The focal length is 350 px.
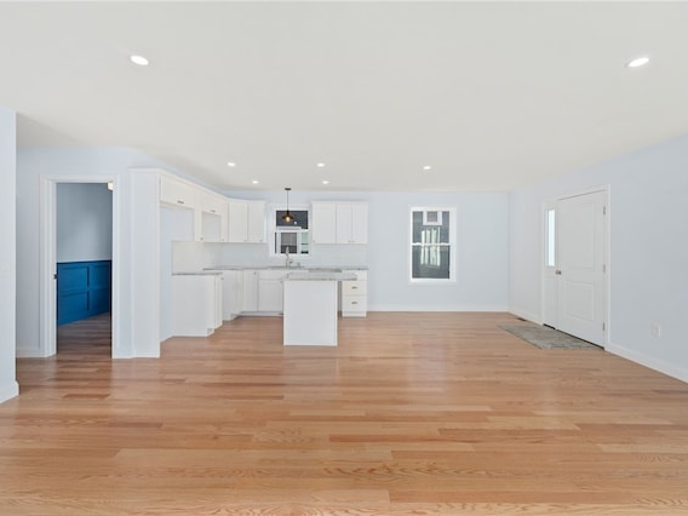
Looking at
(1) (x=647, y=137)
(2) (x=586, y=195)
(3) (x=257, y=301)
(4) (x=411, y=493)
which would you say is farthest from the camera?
(3) (x=257, y=301)

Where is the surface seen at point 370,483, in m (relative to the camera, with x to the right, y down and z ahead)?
(0.13, 1.18, 1.86)

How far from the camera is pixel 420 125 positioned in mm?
3258

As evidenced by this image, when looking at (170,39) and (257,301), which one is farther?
(257,301)

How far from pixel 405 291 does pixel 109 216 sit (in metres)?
5.87

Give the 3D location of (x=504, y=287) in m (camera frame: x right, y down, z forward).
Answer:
(3.20, 0.59, 7.22)

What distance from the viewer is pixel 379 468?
1999 mm

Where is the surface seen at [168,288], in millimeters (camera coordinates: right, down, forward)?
(-2407, 424, 4773)

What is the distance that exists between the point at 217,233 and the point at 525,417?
16.9 feet

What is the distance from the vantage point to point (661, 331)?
3.77 metres

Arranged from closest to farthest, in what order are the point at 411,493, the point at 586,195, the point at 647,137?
the point at 411,493 → the point at 647,137 → the point at 586,195

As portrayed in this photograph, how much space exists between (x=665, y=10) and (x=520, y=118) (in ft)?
4.45

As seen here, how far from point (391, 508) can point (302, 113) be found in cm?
277

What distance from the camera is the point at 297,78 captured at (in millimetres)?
2343

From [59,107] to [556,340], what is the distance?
6.09 metres

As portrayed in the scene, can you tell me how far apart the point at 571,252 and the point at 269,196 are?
5234 millimetres

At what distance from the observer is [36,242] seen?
3895 millimetres

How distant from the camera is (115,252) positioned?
3926 millimetres

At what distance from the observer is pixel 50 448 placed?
2107 millimetres

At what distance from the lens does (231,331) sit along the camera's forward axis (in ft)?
17.5

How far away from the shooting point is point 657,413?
110 inches

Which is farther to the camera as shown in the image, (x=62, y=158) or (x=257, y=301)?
(x=257, y=301)

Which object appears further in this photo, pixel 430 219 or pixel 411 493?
pixel 430 219
